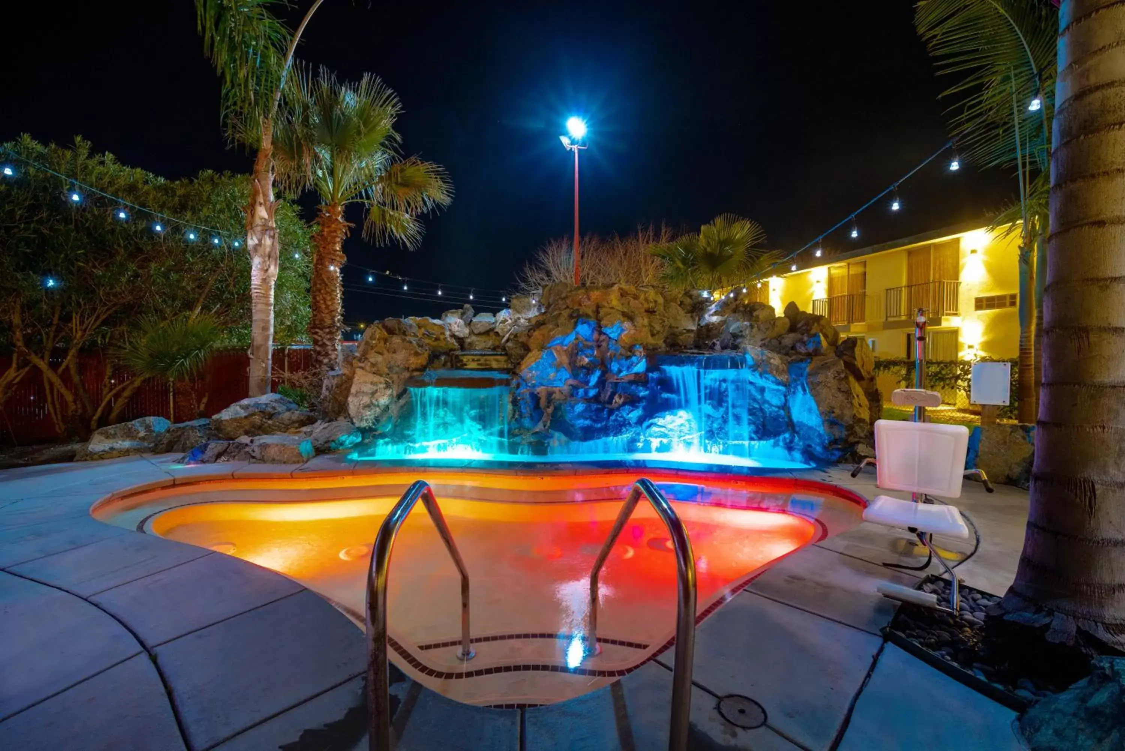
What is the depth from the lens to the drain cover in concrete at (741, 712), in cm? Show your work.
Edges: (717, 703), (767, 720)
True span across the line of sight ≈ 23.5 cm
Span in pixels = √((767 − 717)² + (720 − 703)²) = 53 px
Focal length ≈ 470 px
Distance from the camera = focal length × true span ÷ span in pixels = 470 × 23.5 ÷ 53 = 208.4 cm
